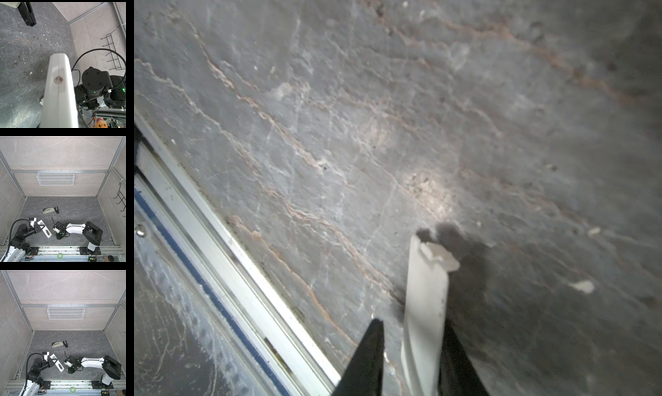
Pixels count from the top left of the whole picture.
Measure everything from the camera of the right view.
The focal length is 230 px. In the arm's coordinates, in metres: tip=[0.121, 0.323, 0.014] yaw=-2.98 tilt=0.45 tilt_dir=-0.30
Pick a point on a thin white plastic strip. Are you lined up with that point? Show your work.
Thin white plastic strip: pixel (425, 294)
Where the gripper would land: (407, 330)
Gap right in the image ≈ 0.008 m
Gap up in the image ≈ 0.019 m
Image right, in the arm's axes = (cos(yaw), sin(yaw)) = (cos(-2.98), sin(-2.98)) = (-0.987, -0.161)
Image up, in the arm's axes = (-sin(yaw), cos(yaw)) = (0.161, -0.987)
Move = gap right × image right + gap up × image up = 0.008 × (-0.987, -0.161) + 0.019 × (0.161, -0.987) = (-0.005, -0.020) m
Goal = tip + move = (0.121, 0.323) + (-0.005, -0.020) = (0.116, 0.303) m
Distance to move = √((-0.005)² + (-0.020)²) = 0.021 m
Lined up (within 0.02 m)? 0.021 ≥ 0.02, so no
